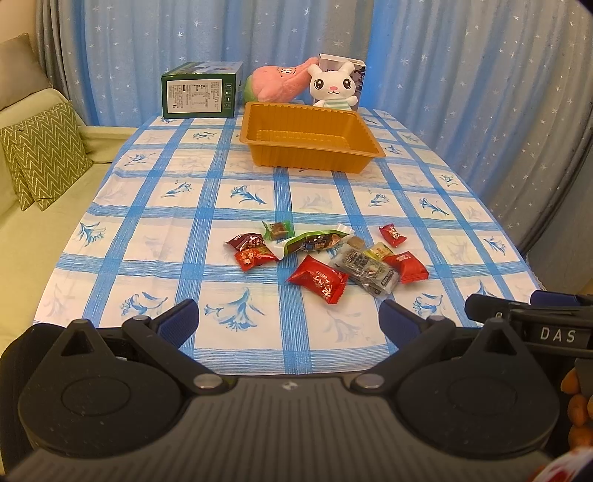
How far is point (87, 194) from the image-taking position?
3.013ft

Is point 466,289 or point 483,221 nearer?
point 466,289

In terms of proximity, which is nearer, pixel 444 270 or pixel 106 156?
pixel 444 270

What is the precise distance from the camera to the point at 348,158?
506 millimetres

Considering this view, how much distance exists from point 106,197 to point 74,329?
0.425m

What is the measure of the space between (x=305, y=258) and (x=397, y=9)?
97.0 centimetres

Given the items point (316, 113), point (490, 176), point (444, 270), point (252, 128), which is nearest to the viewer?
point (444, 270)

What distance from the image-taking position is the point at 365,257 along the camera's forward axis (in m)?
0.349

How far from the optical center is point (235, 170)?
1.651 feet

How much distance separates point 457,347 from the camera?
0.077m

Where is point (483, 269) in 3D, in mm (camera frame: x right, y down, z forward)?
(329, 59, 381)

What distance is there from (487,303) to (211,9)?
3.739ft

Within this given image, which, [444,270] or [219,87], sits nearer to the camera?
[444,270]

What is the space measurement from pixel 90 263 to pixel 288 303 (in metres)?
0.274

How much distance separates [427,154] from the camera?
2.236 feet

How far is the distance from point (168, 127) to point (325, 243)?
0.527m

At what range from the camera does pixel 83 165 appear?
39.75 inches

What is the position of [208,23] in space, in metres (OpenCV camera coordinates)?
(-0.300, -0.786, 0.780)

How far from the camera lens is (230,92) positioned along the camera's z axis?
25.39 inches

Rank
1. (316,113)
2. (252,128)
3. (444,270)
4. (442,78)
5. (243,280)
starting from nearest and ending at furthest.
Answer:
1. (243,280)
2. (444,270)
3. (252,128)
4. (316,113)
5. (442,78)

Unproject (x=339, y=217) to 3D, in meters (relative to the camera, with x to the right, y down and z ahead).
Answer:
(0.081, -0.027, 0.438)

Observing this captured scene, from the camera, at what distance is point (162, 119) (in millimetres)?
659

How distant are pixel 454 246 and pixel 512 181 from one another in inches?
41.14
